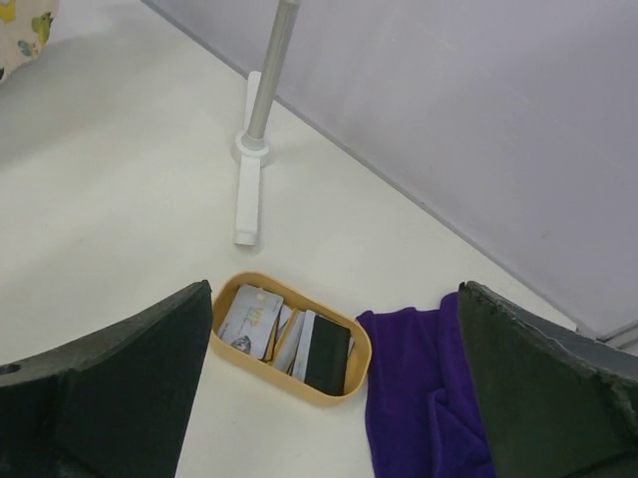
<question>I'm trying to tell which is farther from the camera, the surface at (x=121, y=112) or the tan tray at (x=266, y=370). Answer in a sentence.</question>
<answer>Between the tan tray at (x=266, y=370) and the surface at (x=121, y=112), the one that lies farther from the camera is the surface at (x=121, y=112).</answer>
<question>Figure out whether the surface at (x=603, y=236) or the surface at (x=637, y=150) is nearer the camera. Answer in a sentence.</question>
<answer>From the camera's viewpoint, the closer of the surface at (x=637, y=150) and the surface at (x=603, y=236) is the surface at (x=637, y=150).</answer>
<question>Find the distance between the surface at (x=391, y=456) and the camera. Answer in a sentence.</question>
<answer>The camera's distance to the surface at (x=391, y=456) comes out to 47.2 centimeters.</answer>
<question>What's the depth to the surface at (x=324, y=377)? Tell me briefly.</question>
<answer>The depth at the surface at (x=324, y=377) is 47.8 centimeters.</answer>
